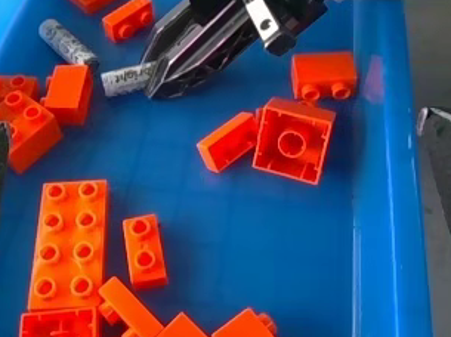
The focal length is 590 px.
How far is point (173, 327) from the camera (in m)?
0.213
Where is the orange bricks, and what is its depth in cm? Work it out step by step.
Location: (73, 241)
Opposite edges: (35, 241), (105, 249)
Apparent span = sqrt((105 - 35)**2 + (249 - 241)**2) = 70 px
Physical span ~ 3.1 cm
Distance = focal length * physical span / apparent span = 590 * 3.1 / 70 = 26.1 cm
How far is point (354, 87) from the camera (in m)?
0.282
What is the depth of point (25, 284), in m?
0.250
